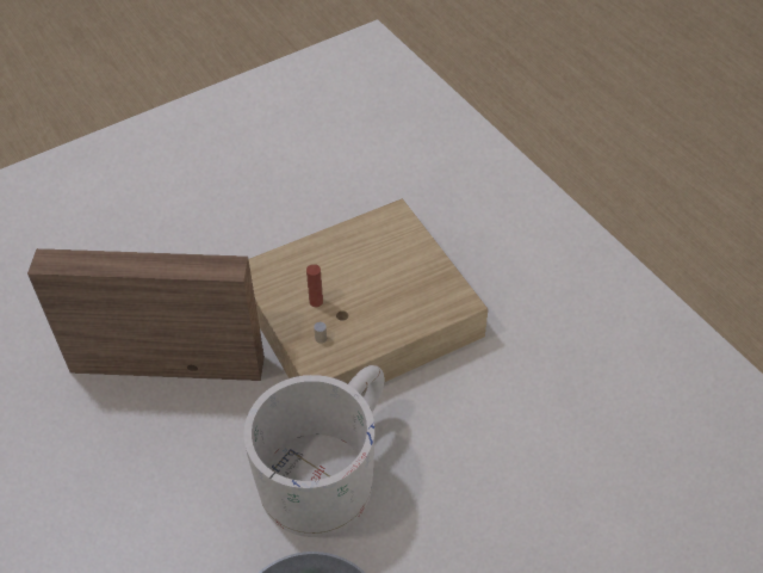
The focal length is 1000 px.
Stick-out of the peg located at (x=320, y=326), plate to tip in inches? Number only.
0.5
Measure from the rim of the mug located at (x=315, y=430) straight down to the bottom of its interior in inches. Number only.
2.3
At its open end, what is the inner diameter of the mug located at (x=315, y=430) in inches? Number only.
2.7
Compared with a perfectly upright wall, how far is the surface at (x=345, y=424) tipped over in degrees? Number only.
2
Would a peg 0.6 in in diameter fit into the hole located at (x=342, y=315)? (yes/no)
No.
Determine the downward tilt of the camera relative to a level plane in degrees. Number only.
51
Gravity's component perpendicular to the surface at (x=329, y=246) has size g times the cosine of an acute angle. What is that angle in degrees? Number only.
0
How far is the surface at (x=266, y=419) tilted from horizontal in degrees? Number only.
89
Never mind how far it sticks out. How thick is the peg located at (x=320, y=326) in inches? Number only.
0.3
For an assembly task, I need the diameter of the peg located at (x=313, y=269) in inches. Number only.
0.4
